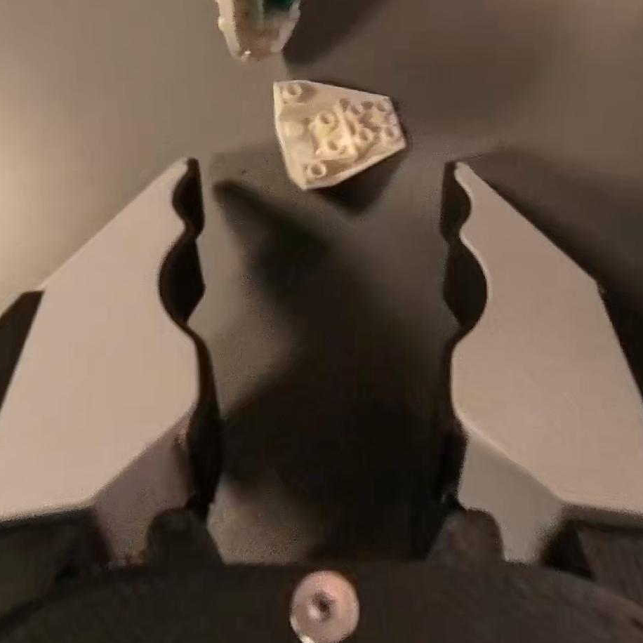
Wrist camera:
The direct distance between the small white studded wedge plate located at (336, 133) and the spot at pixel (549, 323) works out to 0.085 metres.
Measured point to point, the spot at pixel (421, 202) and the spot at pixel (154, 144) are 0.077 metres apart.
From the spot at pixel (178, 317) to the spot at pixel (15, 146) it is 0.102 metres.
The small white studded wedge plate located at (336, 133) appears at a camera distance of 0.148 metres.
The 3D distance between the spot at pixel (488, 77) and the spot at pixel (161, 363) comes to 0.126 metres.
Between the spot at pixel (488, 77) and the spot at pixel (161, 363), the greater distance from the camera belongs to the spot at pixel (488, 77).
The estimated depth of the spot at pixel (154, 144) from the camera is 0.155 metres.
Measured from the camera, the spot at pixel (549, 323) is 0.087 metres away.
